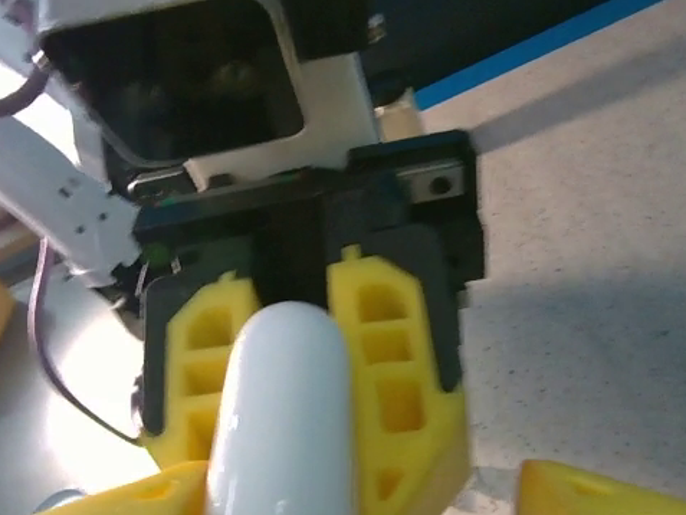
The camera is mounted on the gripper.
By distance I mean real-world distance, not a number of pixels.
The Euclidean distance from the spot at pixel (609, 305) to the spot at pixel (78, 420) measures 510mm.
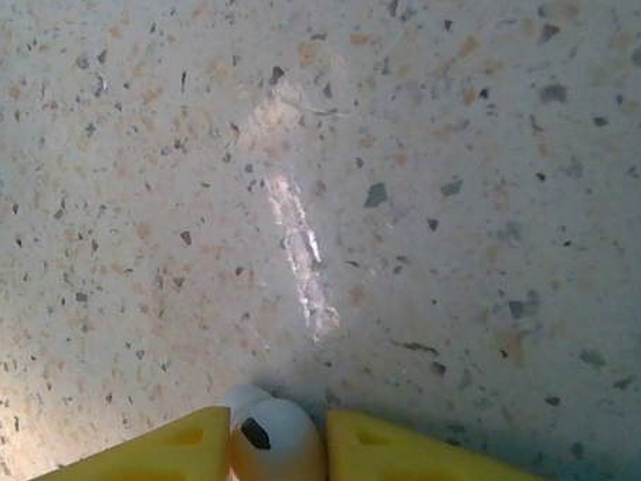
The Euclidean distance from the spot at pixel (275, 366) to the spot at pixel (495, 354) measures 38mm.
